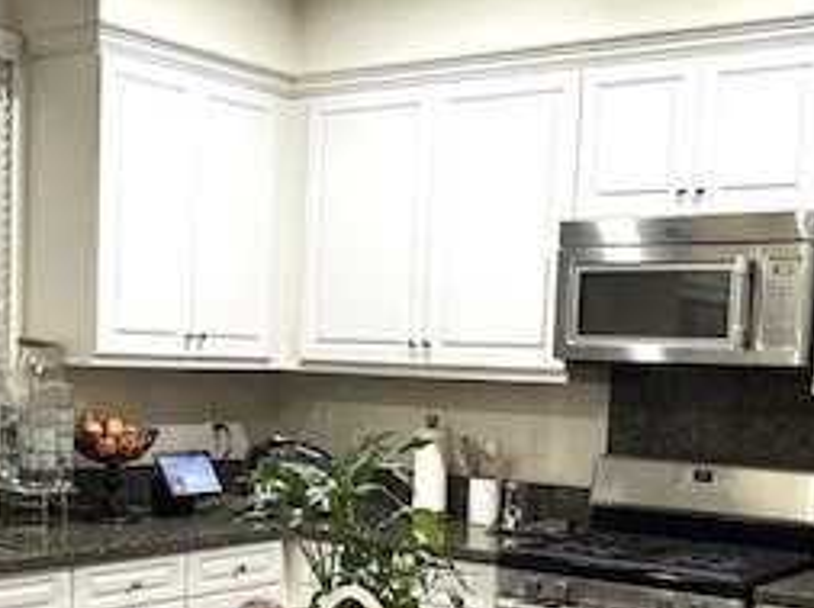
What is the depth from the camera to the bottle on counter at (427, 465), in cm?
463.7
